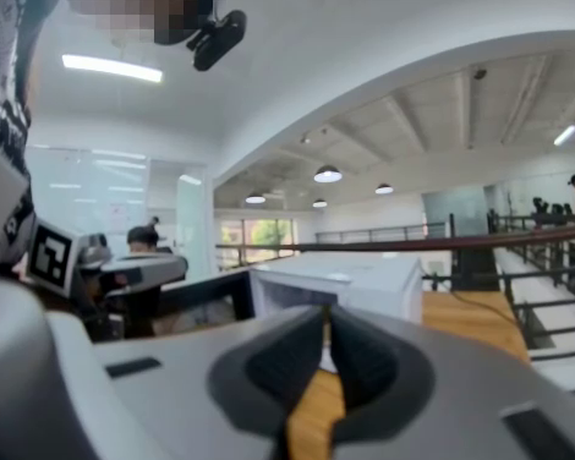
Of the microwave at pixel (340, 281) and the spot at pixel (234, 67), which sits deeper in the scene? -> The spot at pixel (234, 67).
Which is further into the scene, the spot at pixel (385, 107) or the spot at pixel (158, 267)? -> The spot at pixel (385, 107), it's more distant.
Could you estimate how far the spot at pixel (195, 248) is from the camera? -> It's roughly 3.09m from the lens.
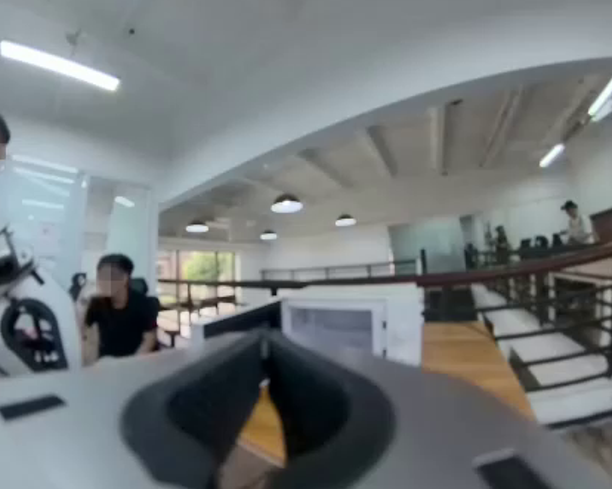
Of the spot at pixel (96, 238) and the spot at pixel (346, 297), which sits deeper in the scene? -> The spot at pixel (96, 238).
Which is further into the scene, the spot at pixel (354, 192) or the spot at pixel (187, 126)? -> The spot at pixel (354, 192), it's more distant.
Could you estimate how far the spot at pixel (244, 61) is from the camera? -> It's roughly 2.18m from the lens.
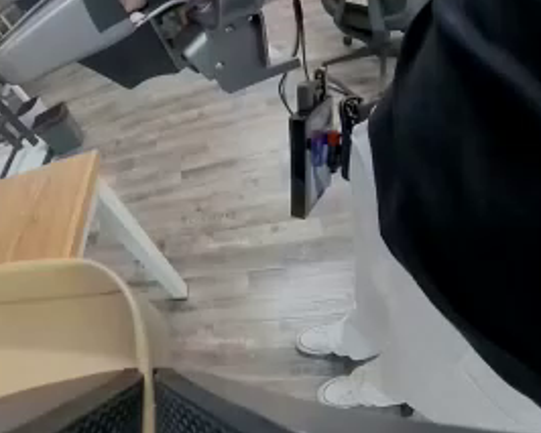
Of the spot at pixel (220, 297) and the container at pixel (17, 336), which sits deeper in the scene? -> The spot at pixel (220, 297).
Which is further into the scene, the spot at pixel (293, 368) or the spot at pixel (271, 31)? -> The spot at pixel (271, 31), it's more distant.
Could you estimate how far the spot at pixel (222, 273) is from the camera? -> It's roughly 1.18m from the lens.
